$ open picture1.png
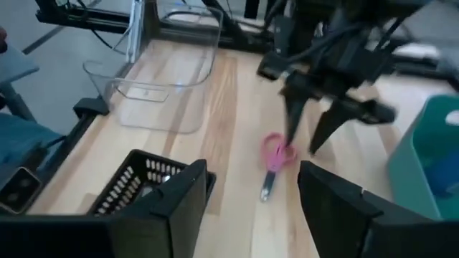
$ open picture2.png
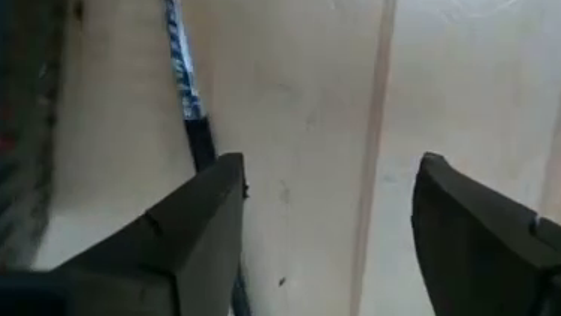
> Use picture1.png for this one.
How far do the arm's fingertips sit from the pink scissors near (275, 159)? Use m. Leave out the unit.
0.260
